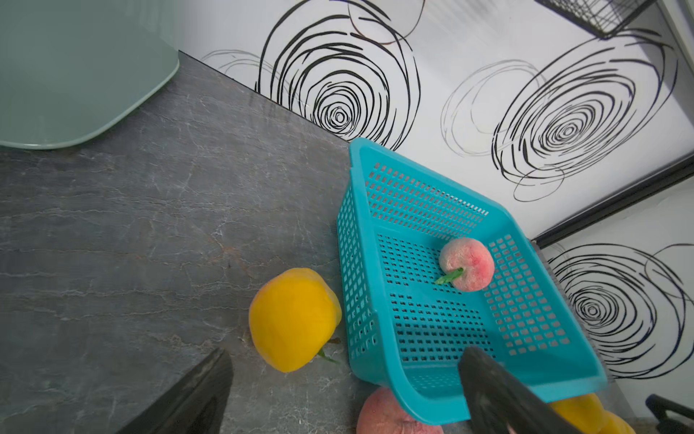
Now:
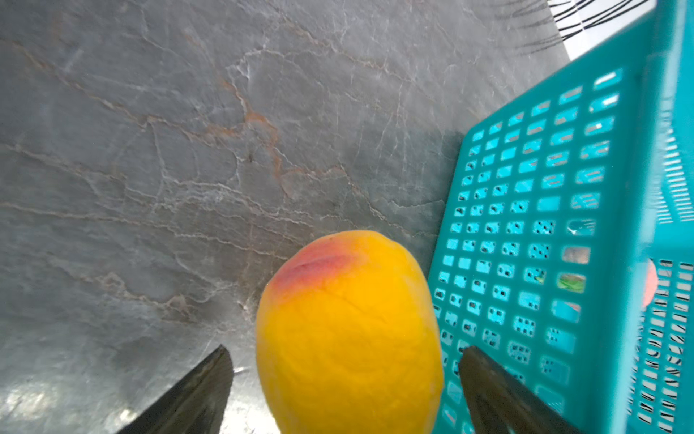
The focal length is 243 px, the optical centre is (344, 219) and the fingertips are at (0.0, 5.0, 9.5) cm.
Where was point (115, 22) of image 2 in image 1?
[165, 234]
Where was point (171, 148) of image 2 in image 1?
[193, 272]
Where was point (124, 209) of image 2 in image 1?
[176, 304]
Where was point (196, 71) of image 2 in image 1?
[198, 240]
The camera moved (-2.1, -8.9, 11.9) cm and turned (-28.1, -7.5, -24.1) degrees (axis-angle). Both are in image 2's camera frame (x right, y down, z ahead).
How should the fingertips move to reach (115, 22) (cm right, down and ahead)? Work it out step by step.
Same point in image 1: (165, 234)
Lens distortion: small
With the camera's turn undone = (165, 234) rotated by (28.1, 7.5, 24.1) degrees = (220, 37)
Shift in x = 220 - 115 = 105 px
Pixels from centre = 220 - 344 = -124 px
Depth = (focal length * move right - pixels from centre * move ahead) / shift = (243 * (-2.1) - (-124) * 11.9) / 105 = (-510.3 - (-1475.6)) / 105 = 965.3 / 105 = 9.2 cm
Right of the camera ~ -8.7 cm
Down from the camera ~ -7.0 cm
From the fingertips = (right, down, depth) - fingertips = (-8.7, -7.0, 9.2) - (0.0, 5.0, 9.5) = (-8.7, -12.0, -0.3) cm
If I closed now, would that point be between the fingertips? no
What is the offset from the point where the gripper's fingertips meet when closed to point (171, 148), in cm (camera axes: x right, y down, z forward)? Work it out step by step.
Same point in image 1: (193, 272)
Lens distortion: small
With the camera's turn undone = (193, 272) rotated by (28.1, 7.5, 24.1) degrees = (241, 93)
Shift in x = 241 - 171 = 70 px
Pixels from centre = 241 - 344 = -103 px
Depth = (focal length * move right - pixels from centre * move ahead) / shift = (243 * (-2.1) - (-103) * 11.9) / 70 = (-510.3 - (-1225.7)) / 70 = 715.4 / 70 = 10.2 cm
Right of the camera ~ -7.2 cm
Down from the camera ~ -2.8 cm
From the fingertips = (right, down, depth) - fingertips = (-7.2, -2.8, 10.2) - (0.0, 5.0, 9.5) = (-7.2, -7.8, 0.7) cm
If I closed now, would that point be between the fingertips? no
